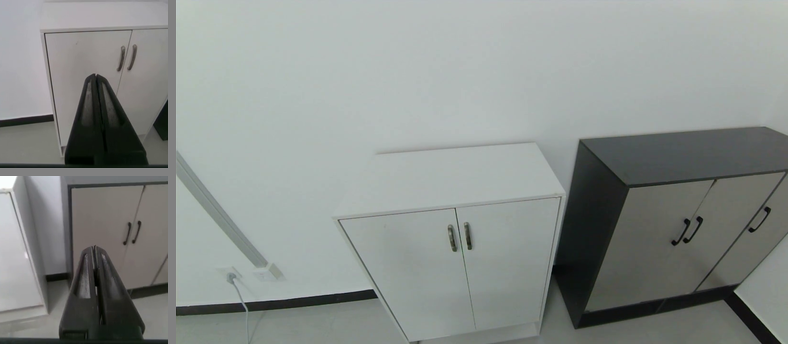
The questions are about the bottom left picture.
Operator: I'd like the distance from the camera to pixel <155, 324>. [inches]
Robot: ~41.4 in
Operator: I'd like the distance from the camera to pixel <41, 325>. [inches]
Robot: ~39.3 in
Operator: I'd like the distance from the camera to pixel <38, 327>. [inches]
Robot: ~38.9 in
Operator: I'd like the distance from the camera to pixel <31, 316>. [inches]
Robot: ~40.5 in
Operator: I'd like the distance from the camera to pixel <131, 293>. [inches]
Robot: ~46.3 in
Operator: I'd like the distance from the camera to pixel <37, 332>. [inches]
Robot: ~38.2 in
